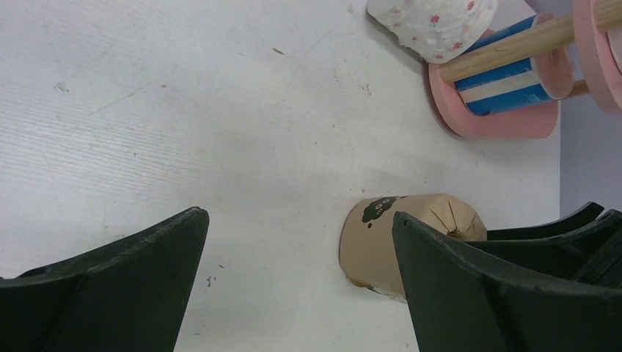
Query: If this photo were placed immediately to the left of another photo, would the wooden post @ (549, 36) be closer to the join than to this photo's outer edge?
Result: yes
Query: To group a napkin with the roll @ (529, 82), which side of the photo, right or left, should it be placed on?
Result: right
